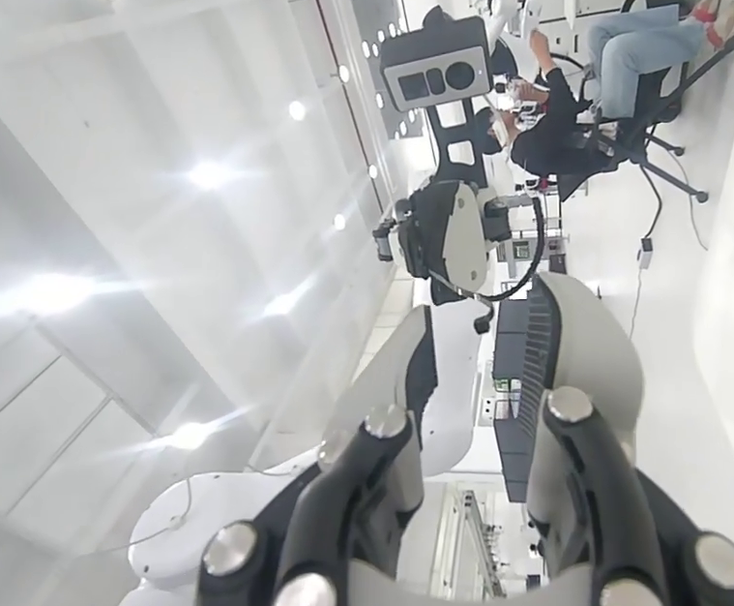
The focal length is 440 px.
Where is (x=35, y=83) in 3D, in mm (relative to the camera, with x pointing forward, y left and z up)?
(3941, 2342, 1625)

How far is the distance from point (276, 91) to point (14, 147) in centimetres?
250.1

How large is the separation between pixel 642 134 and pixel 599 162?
239 mm

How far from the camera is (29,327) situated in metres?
4.070

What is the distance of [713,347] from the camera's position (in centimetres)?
34.0

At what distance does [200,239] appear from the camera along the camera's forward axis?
4.653 m

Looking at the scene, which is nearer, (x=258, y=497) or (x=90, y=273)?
(x=258, y=497)

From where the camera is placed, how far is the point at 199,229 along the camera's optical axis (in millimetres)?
4647

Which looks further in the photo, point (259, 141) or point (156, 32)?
point (259, 141)

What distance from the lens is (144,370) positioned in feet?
14.932

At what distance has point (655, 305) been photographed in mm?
2877

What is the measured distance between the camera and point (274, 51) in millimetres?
5393

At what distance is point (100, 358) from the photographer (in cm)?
439.1

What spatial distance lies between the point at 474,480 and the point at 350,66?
20.039ft

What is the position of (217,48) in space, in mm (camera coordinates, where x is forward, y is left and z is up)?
(4886, 1402, 2560)

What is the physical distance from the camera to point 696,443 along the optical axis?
6.775 feet

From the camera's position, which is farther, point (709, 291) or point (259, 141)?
point (259, 141)

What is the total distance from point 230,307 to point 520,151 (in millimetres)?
3456

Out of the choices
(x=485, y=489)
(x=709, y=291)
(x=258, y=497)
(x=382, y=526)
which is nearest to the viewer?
(x=382, y=526)

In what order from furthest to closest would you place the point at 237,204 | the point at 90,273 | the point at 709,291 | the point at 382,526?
the point at 237,204, the point at 90,273, the point at 709,291, the point at 382,526

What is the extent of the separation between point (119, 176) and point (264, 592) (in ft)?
15.634

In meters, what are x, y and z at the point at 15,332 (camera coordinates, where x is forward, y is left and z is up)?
(4.002, 2.508, -0.228)

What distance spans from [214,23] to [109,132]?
160.9cm
